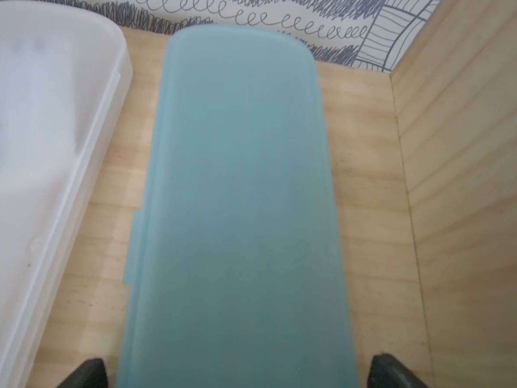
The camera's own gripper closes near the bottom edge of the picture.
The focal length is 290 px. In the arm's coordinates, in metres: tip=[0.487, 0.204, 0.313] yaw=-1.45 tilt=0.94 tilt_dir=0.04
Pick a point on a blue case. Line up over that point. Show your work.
Blue case: pixel (242, 221)
Going straight down, the gripper lands at: (236, 372)
Offset right in the picture ≈ 0.002 m
Offset up in the picture ≈ 0.047 m
Picture right, in the arm's axes = (cos(yaw), sin(yaw)) = (cos(-1.45), sin(-1.45)) = (0.121, -0.993)
Picture up, in the arm's axes = (-sin(yaw), cos(yaw)) = (0.993, 0.121)
Move = offset right × picture right + offset up × picture up = 0.002 × (0.121, -0.993) + 0.047 × (0.993, 0.121) = (0.047, 0.004) m
Goal = tip + move = (0.487, 0.204) + (0.047, 0.004) = (0.534, 0.208) m
Distance to move = √(0.047² + 0.004²) = 0.047 m
Lined up before moving (within 0.02 m)? 0.047 ≥ 0.02, so no
